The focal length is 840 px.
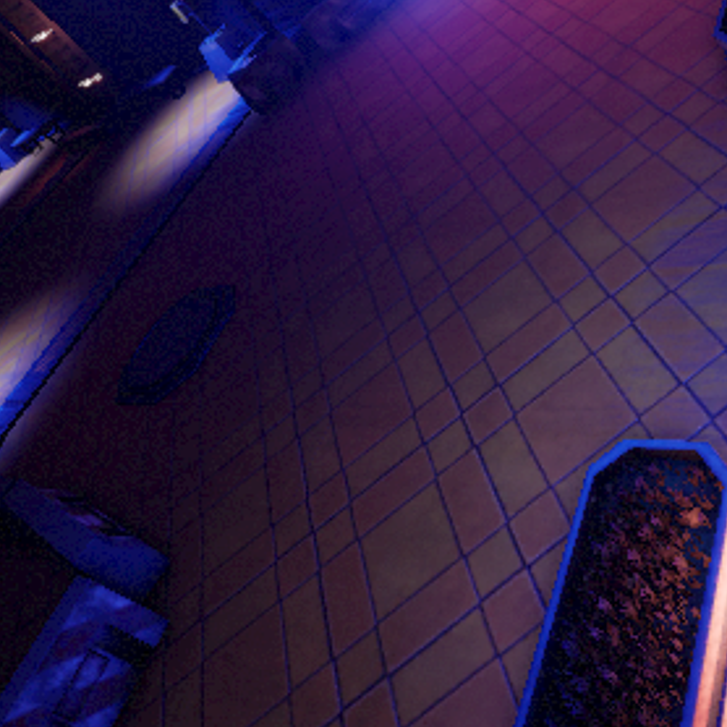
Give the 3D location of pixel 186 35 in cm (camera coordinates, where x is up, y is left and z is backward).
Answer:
(892, 474, -2218)

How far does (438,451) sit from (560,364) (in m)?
1.38

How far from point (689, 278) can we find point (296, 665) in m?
4.57

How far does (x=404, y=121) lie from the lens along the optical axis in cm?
1263

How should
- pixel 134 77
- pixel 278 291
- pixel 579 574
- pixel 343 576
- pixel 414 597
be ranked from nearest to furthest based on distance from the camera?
pixel 579 574 → pixel 414 597 → pixel 343 576 → pixel 278 291 → pixel 134 77

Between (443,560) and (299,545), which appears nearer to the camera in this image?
(443,560)

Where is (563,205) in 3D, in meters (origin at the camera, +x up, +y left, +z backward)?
(1.73, -2.19, -8.79)

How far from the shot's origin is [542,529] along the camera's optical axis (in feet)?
22.0

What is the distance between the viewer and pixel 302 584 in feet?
26.9

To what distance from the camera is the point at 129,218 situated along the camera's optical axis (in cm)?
1818

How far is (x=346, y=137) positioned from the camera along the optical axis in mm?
13664

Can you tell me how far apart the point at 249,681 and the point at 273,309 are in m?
4.98

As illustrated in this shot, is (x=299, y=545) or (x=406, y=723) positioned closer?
(x=406, y=723)

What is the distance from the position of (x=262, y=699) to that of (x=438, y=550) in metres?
1.84

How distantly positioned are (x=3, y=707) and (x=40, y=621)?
7.60 ft

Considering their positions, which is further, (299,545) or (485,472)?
(299,545)

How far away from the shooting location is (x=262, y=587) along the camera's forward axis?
854 cm

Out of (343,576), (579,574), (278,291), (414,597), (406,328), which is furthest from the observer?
(278,291)

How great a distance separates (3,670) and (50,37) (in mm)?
19030

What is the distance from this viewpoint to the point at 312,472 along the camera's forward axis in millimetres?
9035

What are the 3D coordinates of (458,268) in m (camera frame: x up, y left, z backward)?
(1.11, -1.10, -9.40)

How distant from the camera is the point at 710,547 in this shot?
4.91 meters

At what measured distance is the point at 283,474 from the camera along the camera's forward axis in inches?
367
